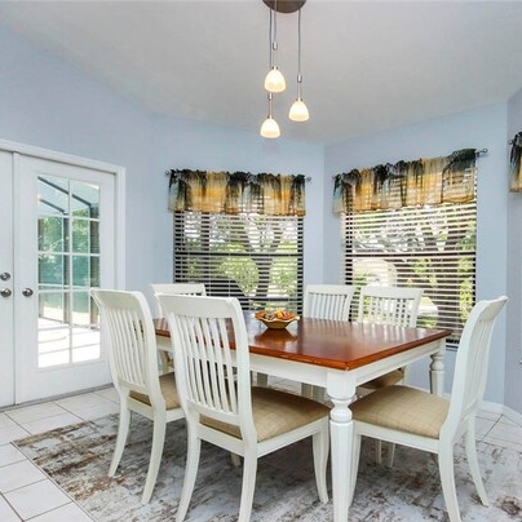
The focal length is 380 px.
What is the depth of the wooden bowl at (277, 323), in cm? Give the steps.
Edge pixels: (257, 319), (298, 320)
True span ≈ 21.9 cm
Apparent span = √((298 - 257)² + (320 - 319)²) = 41 px
Distance = focal length · true span / apparent span = 380 · 21.9 / 41 = 203.0 cm
